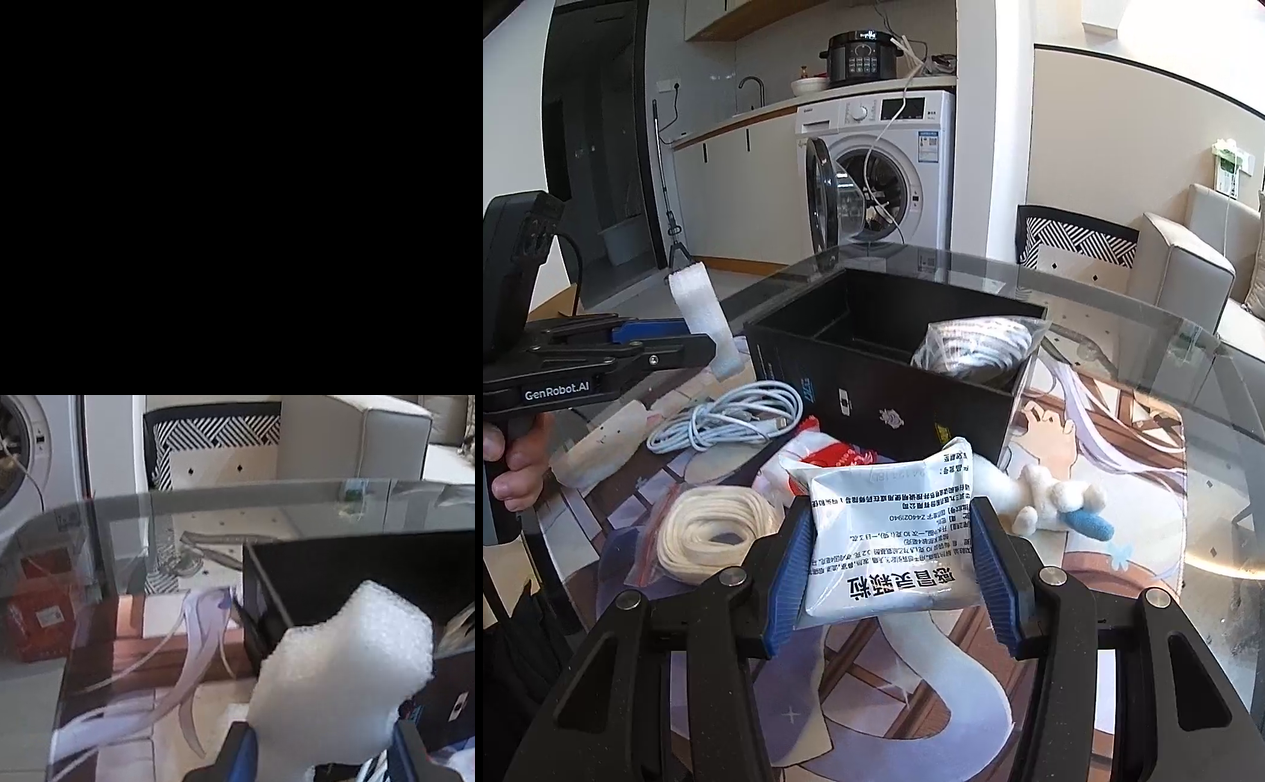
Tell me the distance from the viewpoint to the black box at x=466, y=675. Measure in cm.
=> 16.8 centimeters
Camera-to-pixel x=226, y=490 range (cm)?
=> 56.9 centimeters
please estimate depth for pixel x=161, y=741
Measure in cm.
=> 21.5 centimeters
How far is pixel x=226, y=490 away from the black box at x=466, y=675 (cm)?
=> 45.2 centimeters
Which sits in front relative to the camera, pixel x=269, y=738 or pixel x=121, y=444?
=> pixel x=269, y=738
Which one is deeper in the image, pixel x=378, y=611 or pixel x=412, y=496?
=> pixel x=412, y=496
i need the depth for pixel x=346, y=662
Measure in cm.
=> 9.1 centimeters
